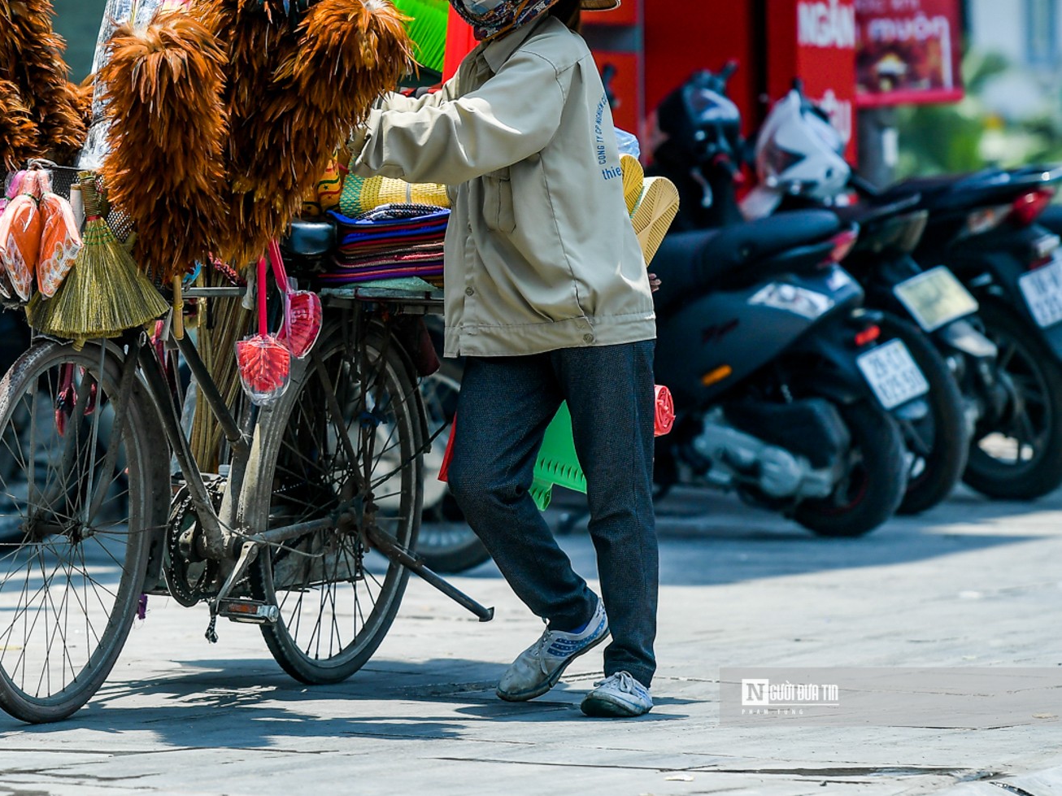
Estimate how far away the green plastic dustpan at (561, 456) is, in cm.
1009.4
